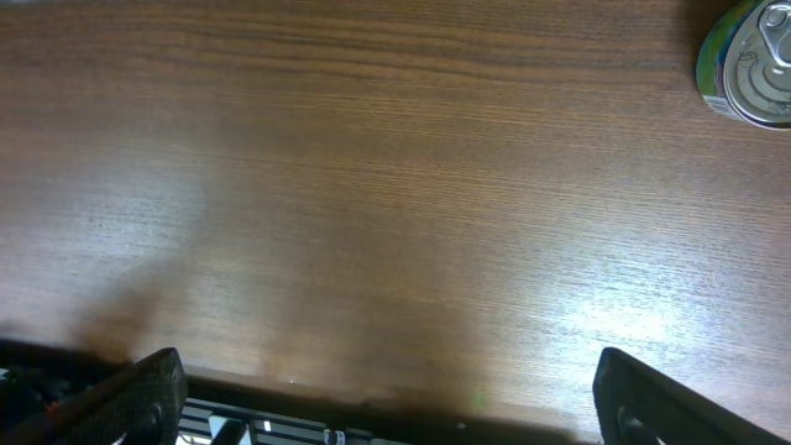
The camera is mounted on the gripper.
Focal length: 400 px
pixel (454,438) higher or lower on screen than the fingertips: lower
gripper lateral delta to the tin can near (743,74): right 7.4 inches
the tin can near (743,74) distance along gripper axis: 6.2 inches
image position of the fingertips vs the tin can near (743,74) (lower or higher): lower
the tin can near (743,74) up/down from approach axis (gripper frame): up 2.1 inches
